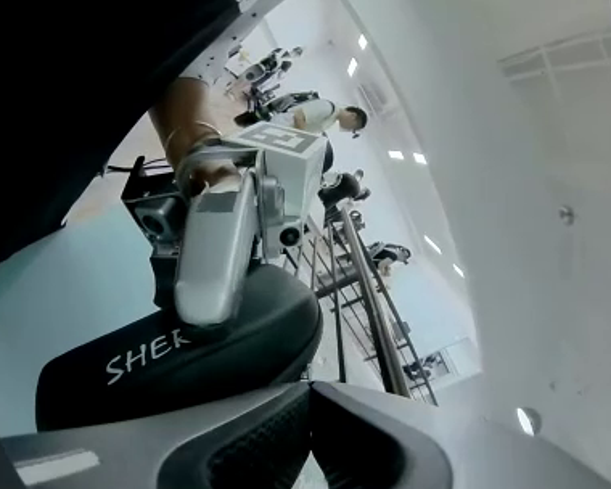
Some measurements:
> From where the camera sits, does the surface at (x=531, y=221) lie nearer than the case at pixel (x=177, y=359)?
no
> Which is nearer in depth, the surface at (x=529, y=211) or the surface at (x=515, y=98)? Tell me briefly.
The surface at (x=515, y=98) is closer to the camera.
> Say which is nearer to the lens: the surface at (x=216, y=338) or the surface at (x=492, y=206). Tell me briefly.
The surface at (x=216, y=338) is the nearer one.
